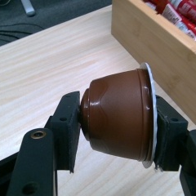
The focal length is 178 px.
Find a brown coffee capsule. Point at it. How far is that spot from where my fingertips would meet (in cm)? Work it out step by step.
Where the fingertips would meet: pixel (110, 109), depth ≈ 11.4 cm
Brown coffee capsule: pixel (118, 117), depth ≈ 8.0 cm
Ahead = object depth - fingertip depth = 8.0 - 11.4 = -3.4 cm
Right of the fingertips ≈ 0.1 cm
Down from the fingertips ≈ 0.1 cm
Total distance = √(ahead² + right² + down²) = √((-3.4)² + 0.1² + 0.1²) = 3.4 cm
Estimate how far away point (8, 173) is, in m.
0.066
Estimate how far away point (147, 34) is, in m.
0.214
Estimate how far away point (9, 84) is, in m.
0.248
